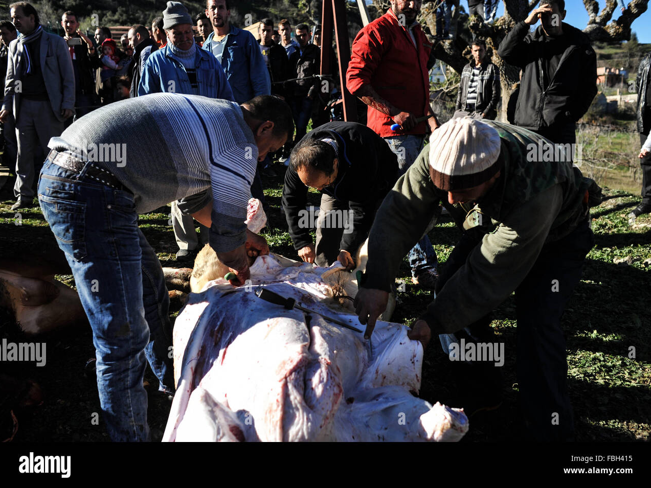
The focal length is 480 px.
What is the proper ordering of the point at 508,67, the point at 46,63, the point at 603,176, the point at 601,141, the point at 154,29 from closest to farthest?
the point at 46,63, the point at 154,29, the point at 508,67, the point at 603,176, the point at 601,141

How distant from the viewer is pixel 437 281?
11.6 feet

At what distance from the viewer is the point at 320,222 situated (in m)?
4.60

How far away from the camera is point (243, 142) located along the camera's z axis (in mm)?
2733

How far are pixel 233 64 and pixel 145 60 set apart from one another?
126 cm

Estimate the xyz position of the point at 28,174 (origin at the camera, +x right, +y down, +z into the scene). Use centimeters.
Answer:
(-444, -104, 716)

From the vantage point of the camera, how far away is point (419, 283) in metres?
5.08

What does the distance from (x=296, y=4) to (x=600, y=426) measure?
136 ft

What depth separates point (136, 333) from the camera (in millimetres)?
2667

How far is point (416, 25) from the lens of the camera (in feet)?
17.1

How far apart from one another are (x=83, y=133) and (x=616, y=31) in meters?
13.6

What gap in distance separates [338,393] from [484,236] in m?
1.26

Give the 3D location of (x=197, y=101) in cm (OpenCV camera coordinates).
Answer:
(-73, -81, 273)

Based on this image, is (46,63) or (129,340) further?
(46,63)

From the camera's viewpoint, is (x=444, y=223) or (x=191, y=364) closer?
(x=191, y=364)

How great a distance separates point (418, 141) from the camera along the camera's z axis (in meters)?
5.02

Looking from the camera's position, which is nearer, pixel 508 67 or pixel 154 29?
pixel 154 29

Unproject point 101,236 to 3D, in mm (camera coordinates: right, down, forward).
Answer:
(-1165, -37, 2487)

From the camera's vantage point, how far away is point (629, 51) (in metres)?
39.0

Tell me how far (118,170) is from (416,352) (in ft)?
6.29

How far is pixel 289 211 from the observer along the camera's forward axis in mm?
4430

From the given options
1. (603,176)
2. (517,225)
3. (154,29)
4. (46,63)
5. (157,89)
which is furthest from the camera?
(603,176)

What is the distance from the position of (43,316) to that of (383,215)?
2831mm
